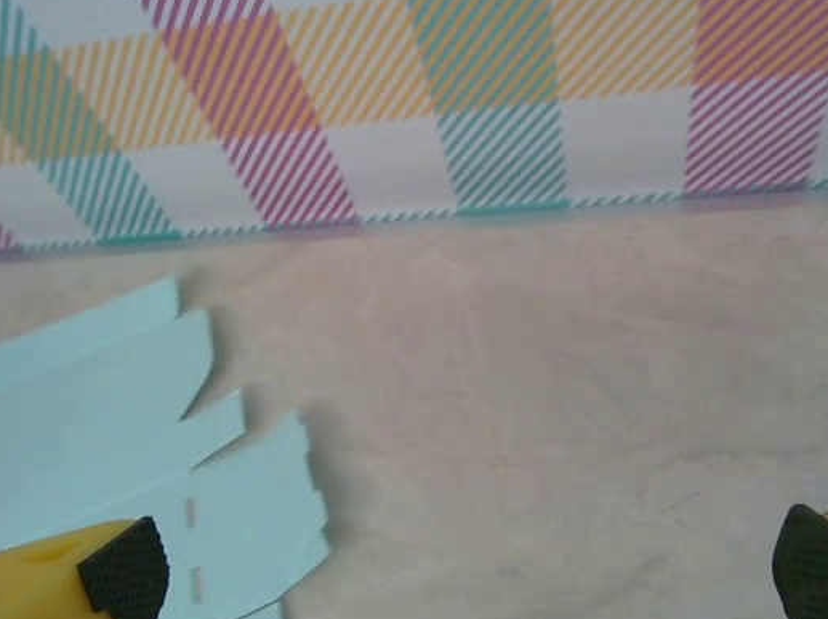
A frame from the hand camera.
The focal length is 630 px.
How far does the hand have to reach forward to get level with the sheet at pixel x=101, y=439? Answer: roughly 11in
Does the sheet at pixel x=101, y=439 sit on the left-hand side of the gripper in this picture? (yes/no) Answer: yes
